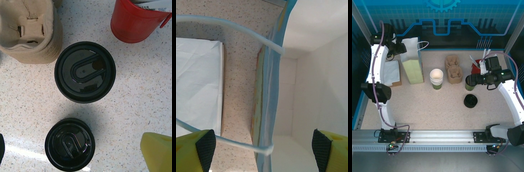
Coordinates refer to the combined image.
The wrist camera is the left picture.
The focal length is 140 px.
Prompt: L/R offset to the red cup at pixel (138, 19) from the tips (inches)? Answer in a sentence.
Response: My estimate is 4.2 inches right.

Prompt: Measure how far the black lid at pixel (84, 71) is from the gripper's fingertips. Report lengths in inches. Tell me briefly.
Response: 4.5 inches in a straight line.

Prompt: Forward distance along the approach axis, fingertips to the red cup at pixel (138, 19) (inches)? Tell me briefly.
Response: Looks like 6.9 inches.

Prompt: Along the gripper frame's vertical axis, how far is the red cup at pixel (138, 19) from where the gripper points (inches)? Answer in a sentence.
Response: Move 2.8 inches up.

